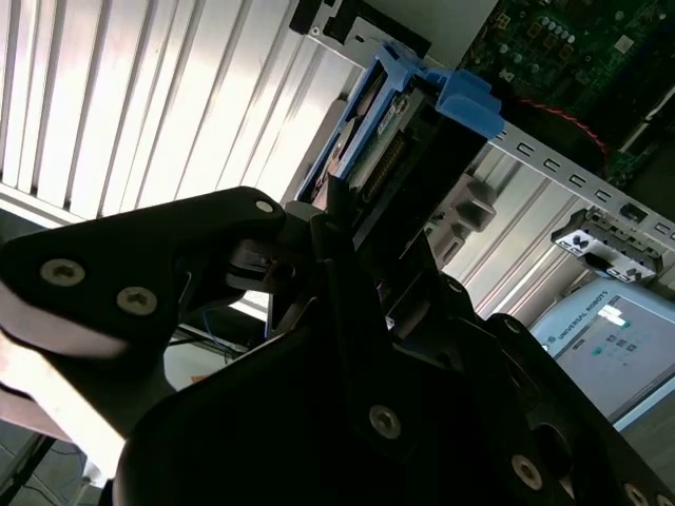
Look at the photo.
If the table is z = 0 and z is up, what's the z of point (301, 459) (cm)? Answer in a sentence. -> Relative to the table, the height of point (301, 459) is 40.1 cm.
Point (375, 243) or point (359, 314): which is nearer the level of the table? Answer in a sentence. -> Of point (375, 243) and point (359, 314), point (375, 243) is lower.
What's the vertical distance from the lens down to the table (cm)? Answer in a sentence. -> The camera is 43.8 cm above the table.
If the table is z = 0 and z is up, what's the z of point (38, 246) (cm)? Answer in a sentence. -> Point (38, 246) is 38.0 cm above the table.
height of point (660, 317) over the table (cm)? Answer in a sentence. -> Relative to the table, the height of point (660, 317) is 2.7 cm.
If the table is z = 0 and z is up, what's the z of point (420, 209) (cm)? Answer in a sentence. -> Point (420, 209) is 31.7 cm above the table.
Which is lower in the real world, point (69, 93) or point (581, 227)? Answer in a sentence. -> The one that's lower is point (69, 93).
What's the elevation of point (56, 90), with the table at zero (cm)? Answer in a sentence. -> Measured up from the table, point (56, 90) is at 0.0 cm.
